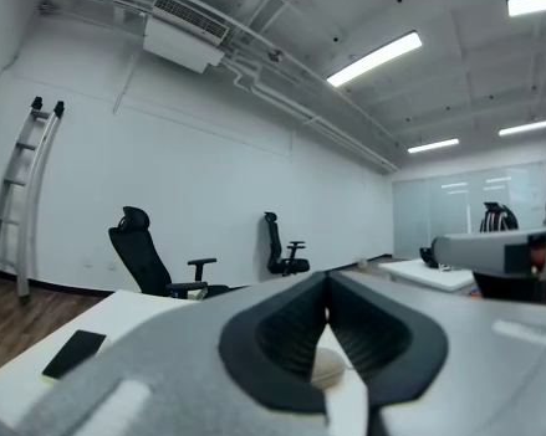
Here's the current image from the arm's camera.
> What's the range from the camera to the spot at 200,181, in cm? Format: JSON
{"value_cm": 225.4}
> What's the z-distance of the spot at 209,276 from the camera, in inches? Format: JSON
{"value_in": 92.2}
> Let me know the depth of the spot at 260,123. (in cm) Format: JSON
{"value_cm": 261.9}
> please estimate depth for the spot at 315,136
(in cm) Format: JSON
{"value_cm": 320.9}
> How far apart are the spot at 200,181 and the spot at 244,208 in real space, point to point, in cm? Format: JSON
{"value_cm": 64.7}
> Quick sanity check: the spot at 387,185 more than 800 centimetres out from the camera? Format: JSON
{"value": false}
